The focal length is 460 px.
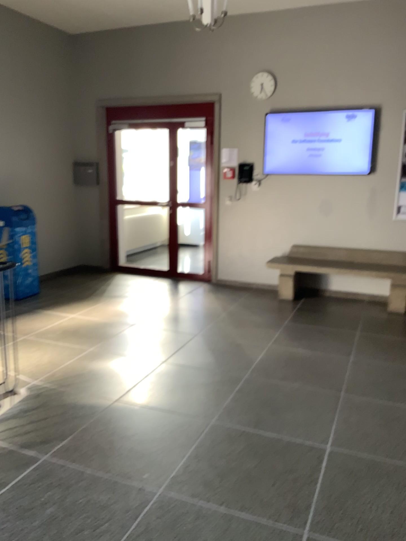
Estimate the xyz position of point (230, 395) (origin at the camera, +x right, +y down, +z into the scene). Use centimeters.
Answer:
(18, 86, 311)

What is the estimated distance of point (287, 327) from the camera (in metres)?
4.51

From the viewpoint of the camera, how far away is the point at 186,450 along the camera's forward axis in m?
2.49

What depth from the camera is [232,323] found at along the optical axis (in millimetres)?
4602

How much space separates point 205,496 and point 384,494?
0.86m

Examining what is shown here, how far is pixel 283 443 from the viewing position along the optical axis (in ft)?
8.40

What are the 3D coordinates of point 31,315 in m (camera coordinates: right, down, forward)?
(-1.76, 0.47, 4.66)

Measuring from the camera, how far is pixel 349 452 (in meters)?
2.49

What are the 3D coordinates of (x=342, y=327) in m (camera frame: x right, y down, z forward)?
(1.38, 0.59, 4.55)

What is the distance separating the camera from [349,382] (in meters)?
3.33

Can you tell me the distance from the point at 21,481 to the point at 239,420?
1.25 meters

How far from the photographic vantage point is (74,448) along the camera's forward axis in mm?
2502

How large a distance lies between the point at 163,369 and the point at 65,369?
29.0 inches

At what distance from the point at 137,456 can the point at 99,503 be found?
376 mm

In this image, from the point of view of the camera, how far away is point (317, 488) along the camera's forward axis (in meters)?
2.20

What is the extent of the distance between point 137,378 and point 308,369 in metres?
1.32

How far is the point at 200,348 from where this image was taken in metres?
3.93
